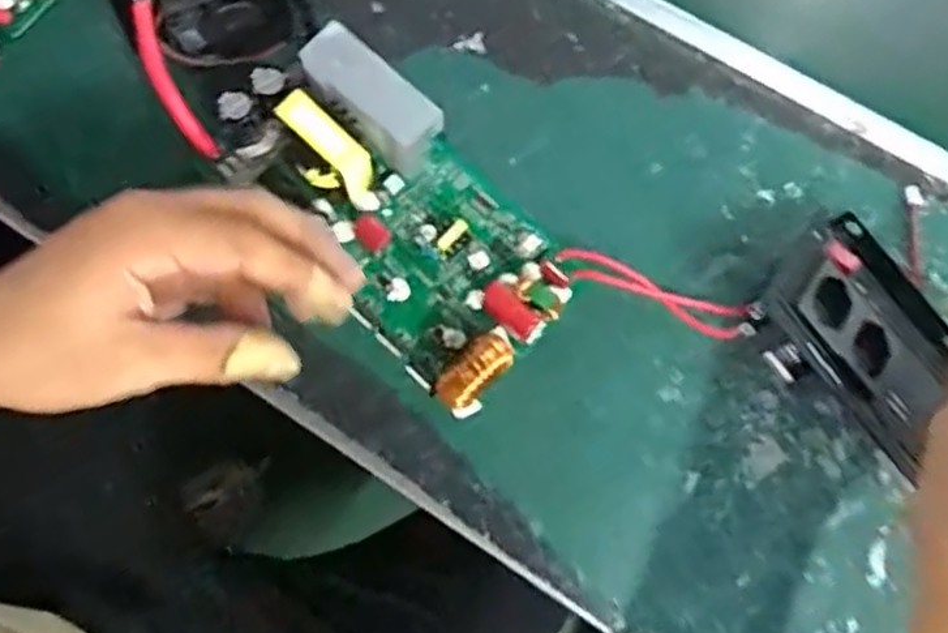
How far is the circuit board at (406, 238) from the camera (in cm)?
39.3
